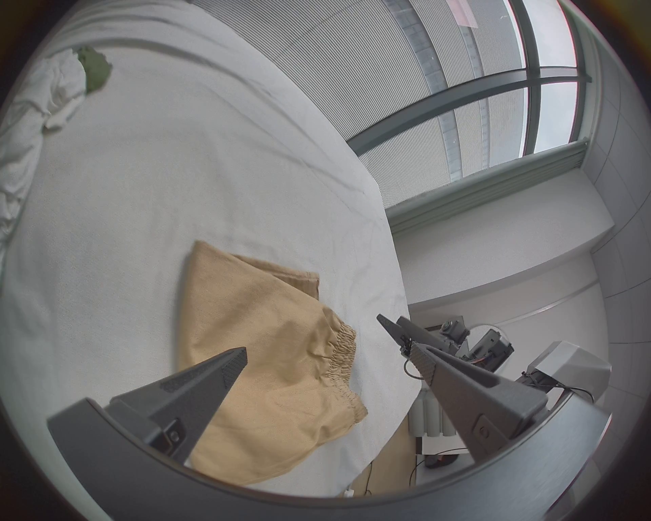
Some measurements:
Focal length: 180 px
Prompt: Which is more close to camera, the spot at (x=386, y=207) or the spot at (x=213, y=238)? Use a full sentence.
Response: Of the spot at (x=386, y=207) and the spot at (x=213, y=238), the shallower in depth is the spot at (x=213, y=238).

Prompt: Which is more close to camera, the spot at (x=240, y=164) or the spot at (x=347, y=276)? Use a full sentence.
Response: Of the spot at (x=240, y=164) and the spot at (x=347, y=276), the shallower in depth is the spot at (x=240, y=164).

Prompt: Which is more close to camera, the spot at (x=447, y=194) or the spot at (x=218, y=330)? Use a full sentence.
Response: Of the spot at (x=447, y=194) and the spot at (x=218, y=330), the shallower in depth is the spot at (x=218, y=330).

